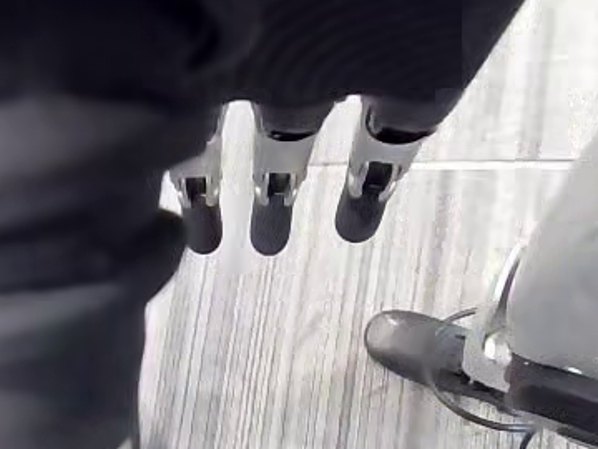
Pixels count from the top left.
### What depth does the camera see the point at (176,320) at in centimetres?
61.6

### How much further from the lens than the point at (402,401) is the point at (243,265) in centimetres?
8.7

### I'd like the distance from the camera to the point at (264,271). (Unit: centimetres)
61.4

